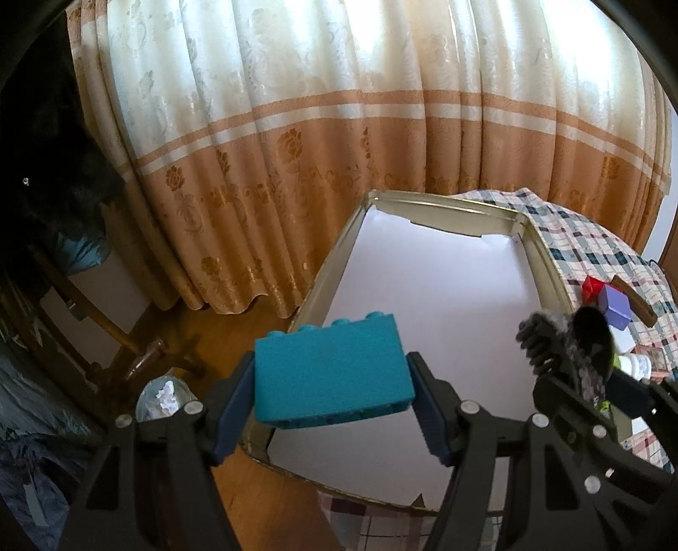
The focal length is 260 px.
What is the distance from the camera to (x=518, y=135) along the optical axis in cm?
38.2

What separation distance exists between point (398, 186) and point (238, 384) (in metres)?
0.611

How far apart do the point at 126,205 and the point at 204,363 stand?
697 millimetres

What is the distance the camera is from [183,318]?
1087mm

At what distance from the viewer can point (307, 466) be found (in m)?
0.125

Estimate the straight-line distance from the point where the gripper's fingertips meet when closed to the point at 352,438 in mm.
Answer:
57

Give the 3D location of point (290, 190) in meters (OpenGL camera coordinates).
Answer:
(-0.103, 0.250, -0.617)

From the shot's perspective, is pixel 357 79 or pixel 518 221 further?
pixel 357 79

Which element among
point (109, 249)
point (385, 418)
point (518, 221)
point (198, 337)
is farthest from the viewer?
point (198, 337)

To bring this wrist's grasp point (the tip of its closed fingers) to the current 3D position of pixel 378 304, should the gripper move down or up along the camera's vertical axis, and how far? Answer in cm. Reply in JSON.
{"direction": "up", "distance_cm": 2.2}

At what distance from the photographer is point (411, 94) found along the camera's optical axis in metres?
0.402

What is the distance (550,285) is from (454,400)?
0.587ft

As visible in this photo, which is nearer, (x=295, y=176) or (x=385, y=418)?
(x=385, y=418)

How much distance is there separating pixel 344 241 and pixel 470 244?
0.487 ft

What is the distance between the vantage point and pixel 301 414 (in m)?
0.089

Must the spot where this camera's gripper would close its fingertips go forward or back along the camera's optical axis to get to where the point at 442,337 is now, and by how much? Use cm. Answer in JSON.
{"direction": "forward", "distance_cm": 5.6}

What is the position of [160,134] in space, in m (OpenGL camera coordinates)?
(-0.505, 0.459, -0.541)

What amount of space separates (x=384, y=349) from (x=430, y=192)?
57.6cm

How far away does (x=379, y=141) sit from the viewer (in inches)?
20.50

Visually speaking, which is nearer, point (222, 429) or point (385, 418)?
point (222, 429)

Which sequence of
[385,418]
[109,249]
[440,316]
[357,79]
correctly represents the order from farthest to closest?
[109,249]
[357,79]
[440,316]
[385,418]

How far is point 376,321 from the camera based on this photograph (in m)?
0.108

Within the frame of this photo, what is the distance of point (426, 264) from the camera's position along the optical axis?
9.59 inches

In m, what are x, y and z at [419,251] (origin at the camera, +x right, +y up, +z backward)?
(0.092, 0.040, -0.256)

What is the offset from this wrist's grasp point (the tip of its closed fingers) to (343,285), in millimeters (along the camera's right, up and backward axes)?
(11, 39, -101)

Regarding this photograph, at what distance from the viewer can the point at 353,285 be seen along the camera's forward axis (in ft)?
0.755

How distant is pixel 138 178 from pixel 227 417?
37.69 inches
